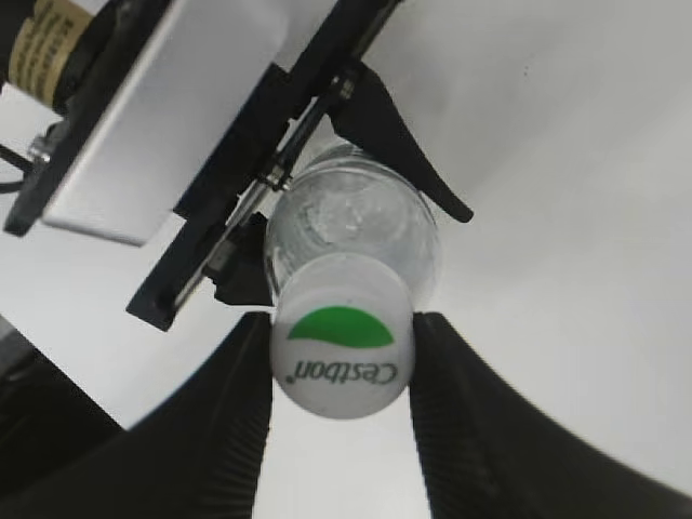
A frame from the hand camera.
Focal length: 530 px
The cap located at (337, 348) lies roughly 0.013 m from the fingertips.
